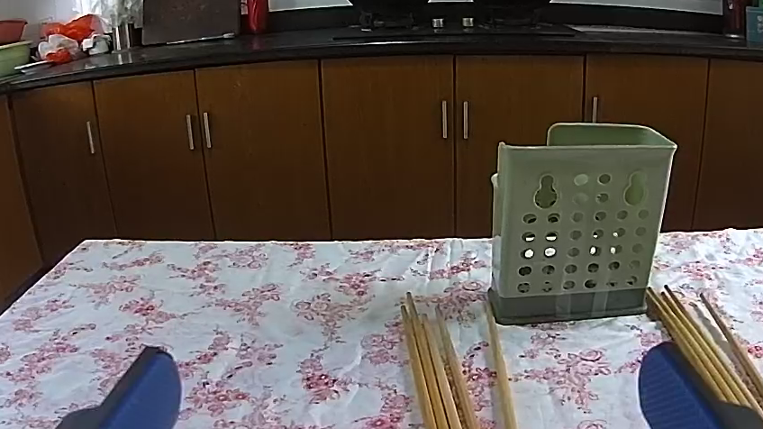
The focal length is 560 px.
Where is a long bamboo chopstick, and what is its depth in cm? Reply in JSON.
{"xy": [408, 328], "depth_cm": 41.3}
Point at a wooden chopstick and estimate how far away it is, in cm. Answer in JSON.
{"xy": [498, 360], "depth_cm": 36.5}
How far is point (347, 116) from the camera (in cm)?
154.9
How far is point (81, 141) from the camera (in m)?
1.58
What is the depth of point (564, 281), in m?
0.41
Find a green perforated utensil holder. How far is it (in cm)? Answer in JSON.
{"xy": [578, 206], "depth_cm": 38.5}
